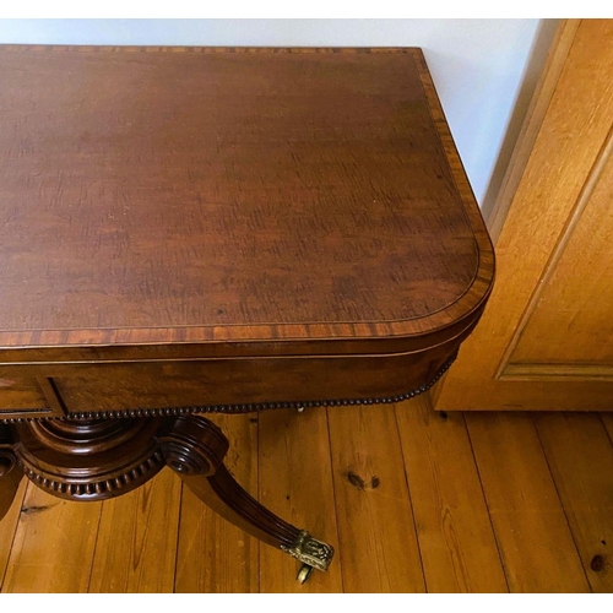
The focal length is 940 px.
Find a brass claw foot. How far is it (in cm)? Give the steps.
Position in the image: (309, 554)
Edges: (294, 542), (326, 569)
Size in pixels = √((326 - 294)² + (569 - 542)²) = 42 px
Physical size ≈ 5.5 cm
Depth = focal length × physical size / size in pixels = 940 × 5.5 / 42 = 123.1 cm
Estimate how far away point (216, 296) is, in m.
0.863
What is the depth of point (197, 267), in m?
0.877
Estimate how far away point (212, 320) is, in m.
0.851
